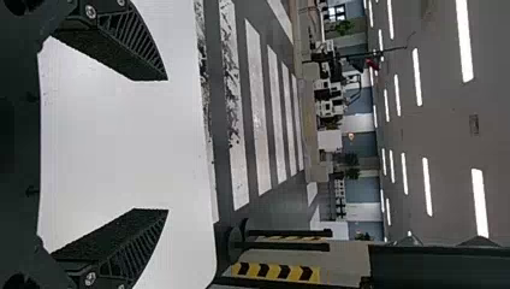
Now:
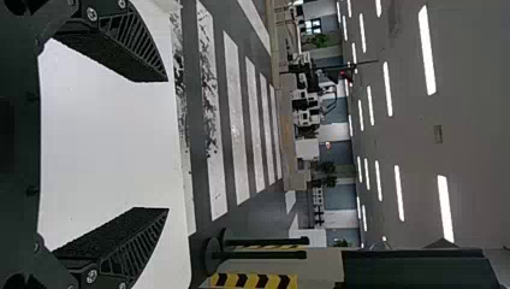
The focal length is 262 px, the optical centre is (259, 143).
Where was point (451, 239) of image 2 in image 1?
[486, 236]
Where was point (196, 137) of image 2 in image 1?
[219, 127]
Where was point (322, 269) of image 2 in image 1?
[346, 262]
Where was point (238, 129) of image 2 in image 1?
[260, 119]
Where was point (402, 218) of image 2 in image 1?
[430, 213]
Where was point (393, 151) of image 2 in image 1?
[423, 142]
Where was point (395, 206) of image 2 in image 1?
[422, 200]
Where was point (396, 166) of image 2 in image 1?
[424, 159]
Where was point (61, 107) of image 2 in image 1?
[85, 89]
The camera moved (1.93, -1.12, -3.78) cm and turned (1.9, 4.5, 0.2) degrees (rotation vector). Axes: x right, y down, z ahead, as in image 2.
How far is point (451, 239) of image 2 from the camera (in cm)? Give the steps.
Match in image 1: (486, 236)
Lens distortion: small
Without the rotation = (486, 236) rotated by (-1.9, -4.5, -0.2) degrees = (455, 239)
Shift in x = 455 - 451 = 4 px, too small to triangulate
Depth: about 349.1 cm
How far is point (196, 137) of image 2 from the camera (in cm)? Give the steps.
Match in image 1: (219, 127)
Lens distortion: small
Without the rotation = (219, 127) rotated by (-1.9, -4.5, -0.2) degrees = (198, 136)
Shift in x = 198 - 196 = 2 px, too small to triangulate
Depth: about 239.9 cm
